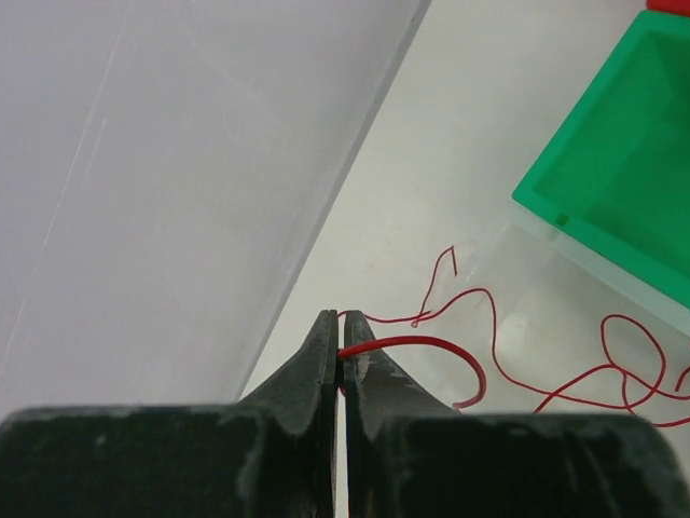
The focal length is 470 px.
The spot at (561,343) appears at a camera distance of 31.4 centimeters.
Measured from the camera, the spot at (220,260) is 48.3 centimeters away.
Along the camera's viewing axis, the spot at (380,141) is 47.1 centimeters out.
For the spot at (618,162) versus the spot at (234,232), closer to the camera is the spot at (618,162).
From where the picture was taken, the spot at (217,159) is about 43.4 centimeters away.
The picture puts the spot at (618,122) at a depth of 27.6 centimeters.
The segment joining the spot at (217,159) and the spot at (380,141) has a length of 16.1 centimeters.
